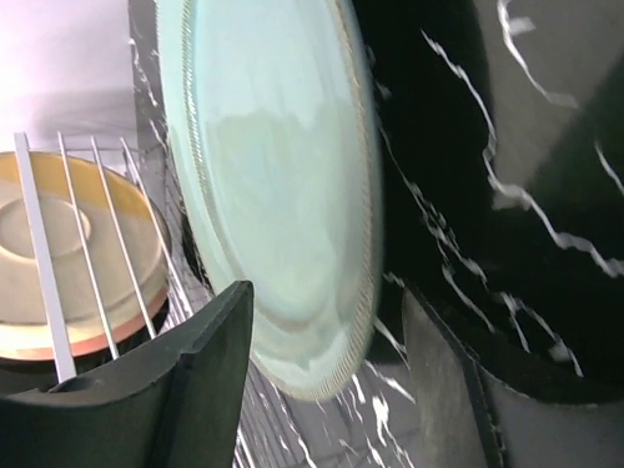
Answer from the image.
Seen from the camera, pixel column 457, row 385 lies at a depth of 9 centimetres.
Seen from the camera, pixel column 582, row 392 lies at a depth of 6 centimetres.
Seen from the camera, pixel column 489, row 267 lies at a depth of 12 centimetres.
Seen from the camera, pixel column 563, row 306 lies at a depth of 10 centimetres.
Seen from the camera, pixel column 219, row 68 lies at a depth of 23 centimetres.
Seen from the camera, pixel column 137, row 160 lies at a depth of 53 centimetres.
